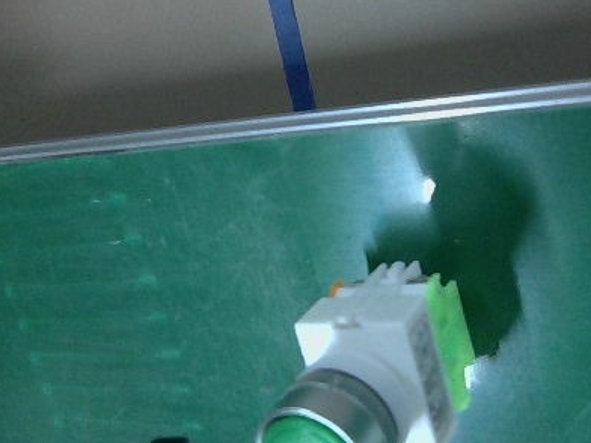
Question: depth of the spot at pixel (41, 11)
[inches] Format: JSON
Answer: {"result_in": 12.5}

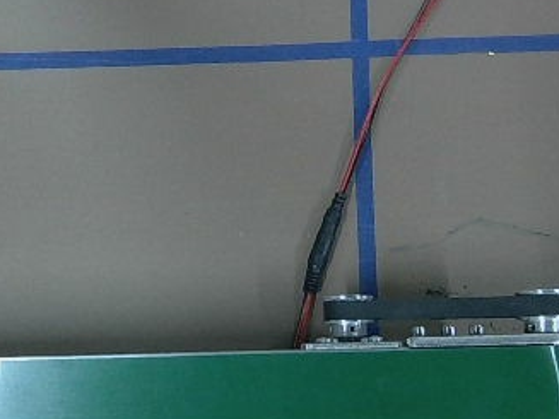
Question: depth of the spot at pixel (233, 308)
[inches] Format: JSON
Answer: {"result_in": 17.7}

